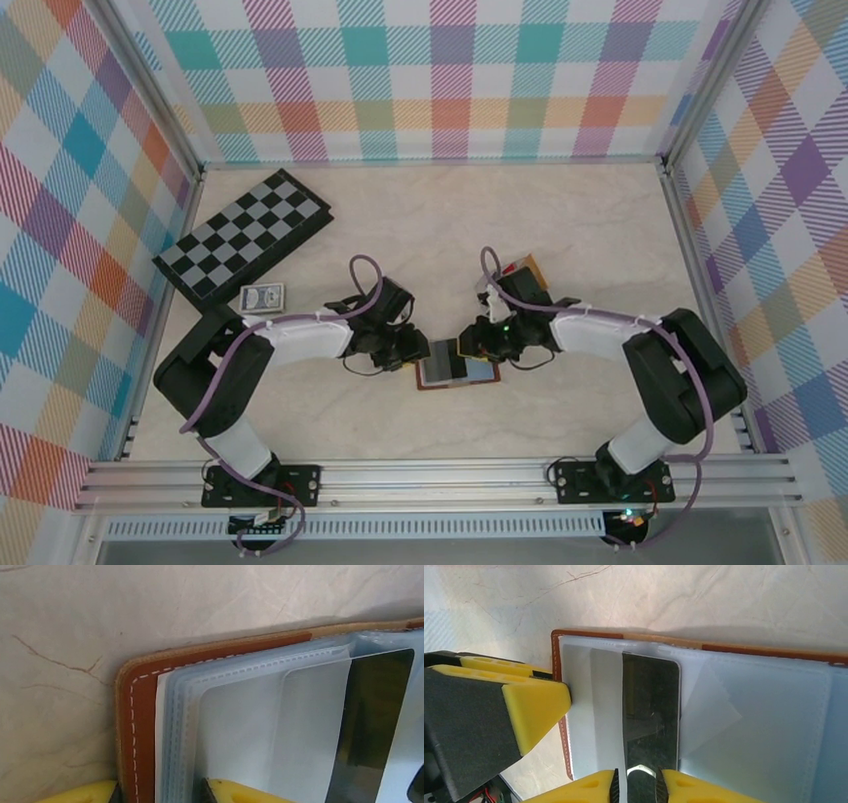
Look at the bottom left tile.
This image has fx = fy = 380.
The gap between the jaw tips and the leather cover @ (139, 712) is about 2.7 centimeters.
